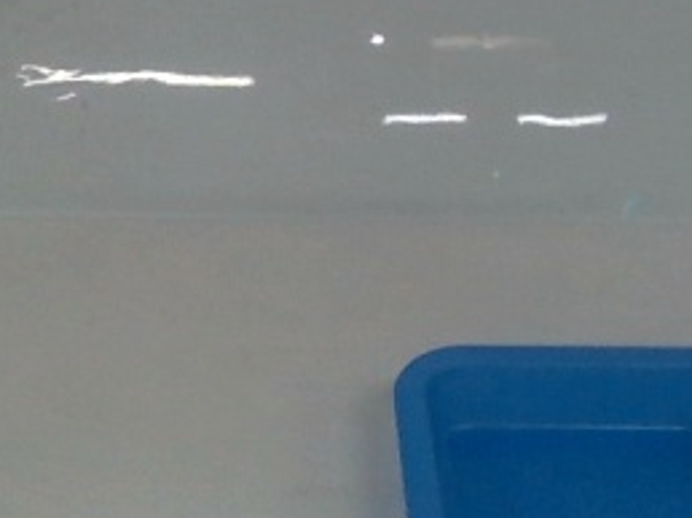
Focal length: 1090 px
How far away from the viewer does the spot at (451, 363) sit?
Approximately 504 millimetres.
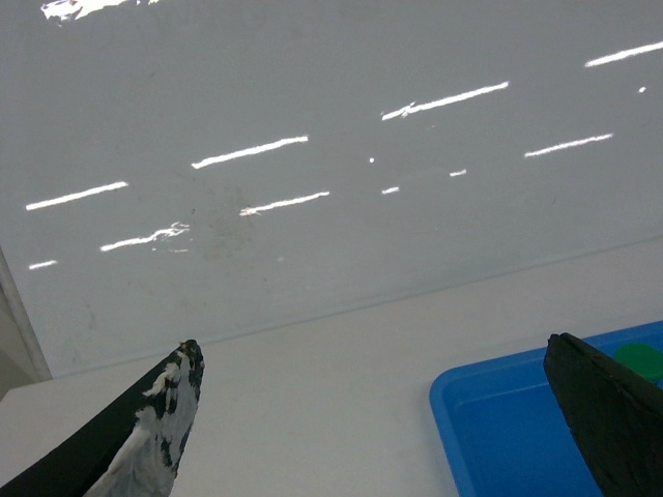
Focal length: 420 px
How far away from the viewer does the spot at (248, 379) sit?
Approximately 540 millimetres.
